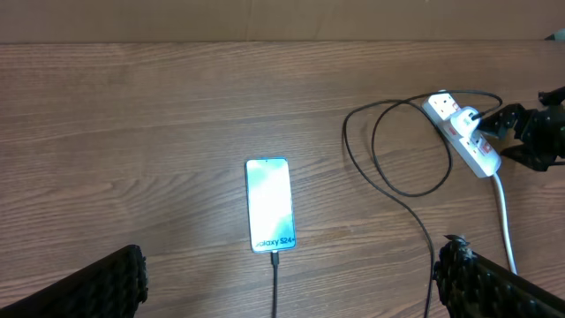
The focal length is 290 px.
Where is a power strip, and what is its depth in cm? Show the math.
Location: (450, 116)
Opposite edges: (437, 94), (497, 169)
Size in pixels = sqrt((497 - 437)^2 + (169 - 94)^2) = 96 px
Physical size ≈ 20.2 cm
Depth = focal length * physical size / size in pixels = 290 * 20.2 / 96 = 61.0 cm
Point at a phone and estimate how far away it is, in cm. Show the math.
Location: (267, 175)
Opposite edges: (265, 158), (274, 250)
Size in pixels = sqrt((274 - 265)^2 + (250 - 158)^2) = 92 px
Physical size ≈ 15.8 cm
Depth = focal length * physical size / size in pixels = 290 * 15.8 / 92 = 49.8 cm
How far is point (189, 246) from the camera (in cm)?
45.8
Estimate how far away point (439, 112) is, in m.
0.60
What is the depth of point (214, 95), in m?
0.53
